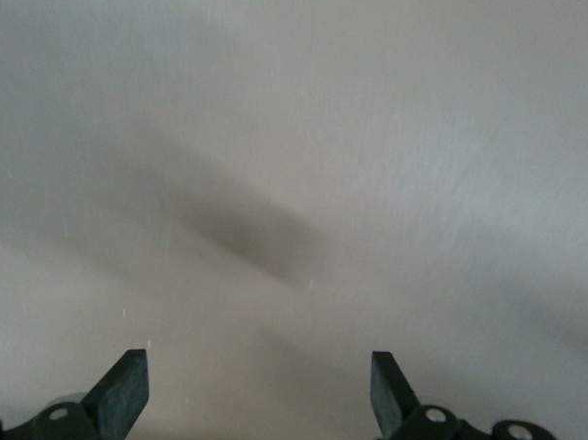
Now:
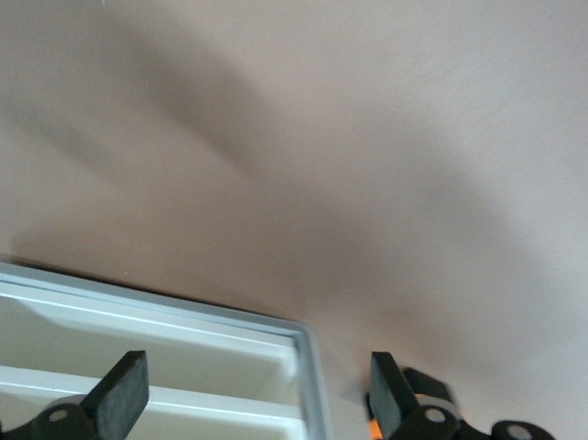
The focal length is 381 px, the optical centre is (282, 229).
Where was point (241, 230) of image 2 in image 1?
out of view
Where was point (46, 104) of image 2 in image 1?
hidden
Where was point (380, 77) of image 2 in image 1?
hidden
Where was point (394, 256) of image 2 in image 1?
out of view
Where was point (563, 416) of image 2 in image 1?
out of view
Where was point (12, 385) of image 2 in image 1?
out of view
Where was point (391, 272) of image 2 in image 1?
out of view
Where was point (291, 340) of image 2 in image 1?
out of view
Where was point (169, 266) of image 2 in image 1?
out of view
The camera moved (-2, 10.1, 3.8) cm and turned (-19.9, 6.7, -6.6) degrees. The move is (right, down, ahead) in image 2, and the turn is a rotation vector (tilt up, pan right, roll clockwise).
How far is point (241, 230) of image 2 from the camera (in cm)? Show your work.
Match in image 1: out of view, so can't triangulate
Depth by eye ≈ 29.1 cm
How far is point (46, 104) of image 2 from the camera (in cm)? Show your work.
Match in image 1: hidden, so can't triangulate
Depth by eye ≈ 22.9 cm
